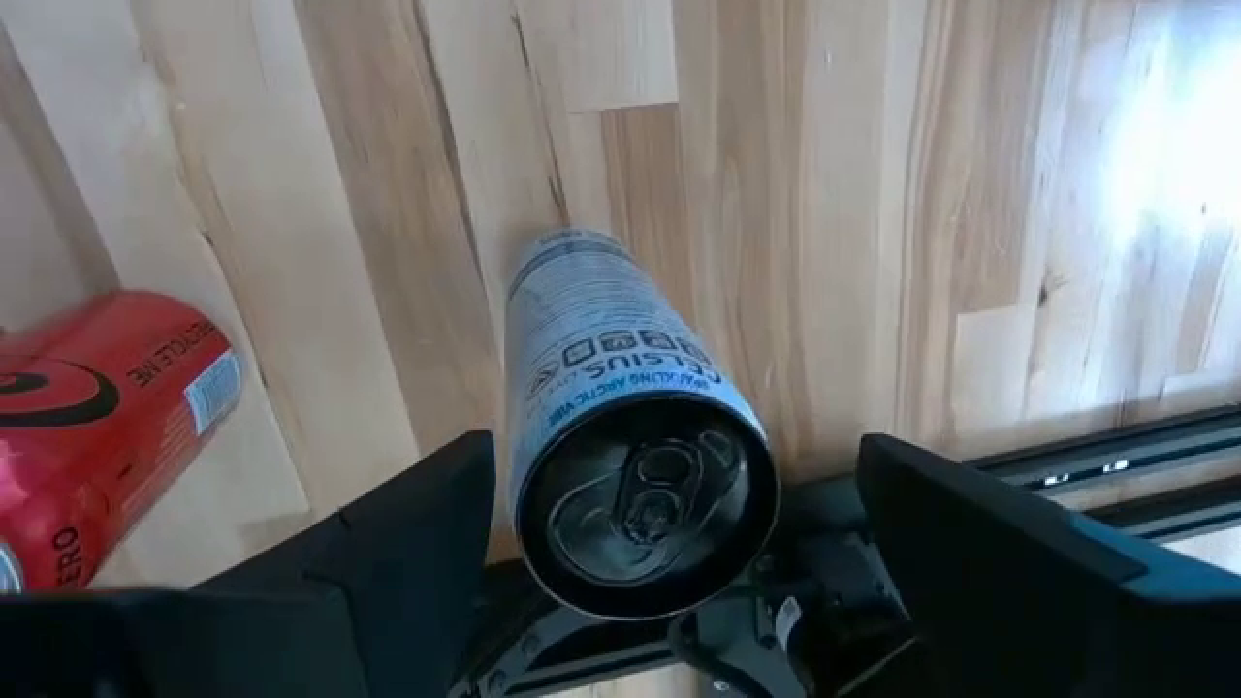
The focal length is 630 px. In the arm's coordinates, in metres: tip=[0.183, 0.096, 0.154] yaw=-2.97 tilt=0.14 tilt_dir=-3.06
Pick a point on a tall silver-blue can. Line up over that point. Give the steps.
Tall silver-blue can: at (621, 419)
Going straight down, the gripper lands at: (679, 419)
Gap right in the picture ≈ -0.011 m
Gap up in the picture ≈ 0.001 m
Picture right, in the arm's axes = (cos(yaw), sin(yaw)) = (cos(-2.97), sin(-2.97)) = (-0.985, -0.171)
Picture up, in the arm's axes = (-sin(yaw), cos(yaw)) = (0.171, -0.985)
Move = gap right · picture right + gap up · picture up = -0.011 · (-0.985, -0.171) + 0.001 · (0.171, -0.985) = (0.011, 0.001) m
Goal = tip + move = (0.183, 0.096) + (0.011, 0.001) = (0.194, 0.097) m
Distance to move = √(0.011² + 0.001²) = 0.011 m
Lined up before moving (within 0.02 m)? 0.011 < 0.02, so yes
